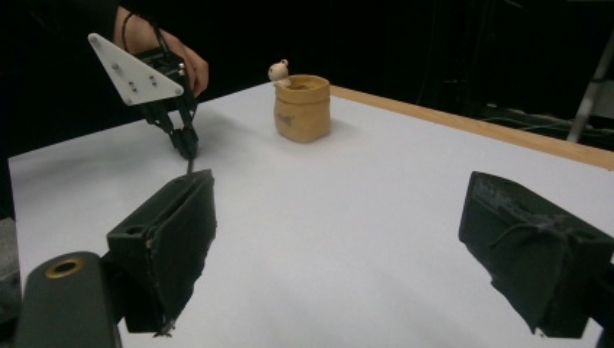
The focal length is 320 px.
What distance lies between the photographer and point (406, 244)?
265 mm

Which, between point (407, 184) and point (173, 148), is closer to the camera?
point (407, 184)

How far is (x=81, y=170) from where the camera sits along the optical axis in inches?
16.56

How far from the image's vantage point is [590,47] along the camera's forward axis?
158.9 cm

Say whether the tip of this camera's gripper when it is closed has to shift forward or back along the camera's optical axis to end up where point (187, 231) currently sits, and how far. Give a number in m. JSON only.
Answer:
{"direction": "back", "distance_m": 0.035}

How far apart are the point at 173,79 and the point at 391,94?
4.851 ft

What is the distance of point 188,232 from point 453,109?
1.844 m

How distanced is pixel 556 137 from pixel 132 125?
1.929 metres

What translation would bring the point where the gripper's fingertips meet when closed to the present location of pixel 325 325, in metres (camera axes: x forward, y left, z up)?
(0.097, -0.004, -0.095)

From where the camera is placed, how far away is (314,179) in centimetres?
36.4

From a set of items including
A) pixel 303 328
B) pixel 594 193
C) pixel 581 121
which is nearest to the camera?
pixel 303 328

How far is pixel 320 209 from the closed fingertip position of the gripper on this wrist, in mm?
205

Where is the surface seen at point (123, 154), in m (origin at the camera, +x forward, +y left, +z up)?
(0.454, 0.265, 0.028)

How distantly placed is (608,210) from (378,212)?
0.200m

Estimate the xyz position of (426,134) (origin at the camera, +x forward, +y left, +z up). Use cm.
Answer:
(43.8, -16.7, 5.5)

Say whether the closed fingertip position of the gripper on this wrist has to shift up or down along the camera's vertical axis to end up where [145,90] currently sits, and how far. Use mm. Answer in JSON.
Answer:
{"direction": "up", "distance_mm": 95}

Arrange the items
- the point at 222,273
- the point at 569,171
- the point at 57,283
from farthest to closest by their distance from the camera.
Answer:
the point at 569,171 > the point at 222,273 > the point at 57,283

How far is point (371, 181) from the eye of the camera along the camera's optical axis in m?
0.349

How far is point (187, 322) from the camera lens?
220 mm

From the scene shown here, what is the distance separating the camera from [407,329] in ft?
0.664

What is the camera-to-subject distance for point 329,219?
0.301 meters

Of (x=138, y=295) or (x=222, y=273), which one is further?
(x=222, y=273)

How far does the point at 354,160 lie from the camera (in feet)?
1.290

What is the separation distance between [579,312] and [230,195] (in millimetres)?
316

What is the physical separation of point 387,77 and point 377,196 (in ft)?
4.798

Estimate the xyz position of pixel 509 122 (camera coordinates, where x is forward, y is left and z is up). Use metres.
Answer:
(1.835, -1.188, 0.299)
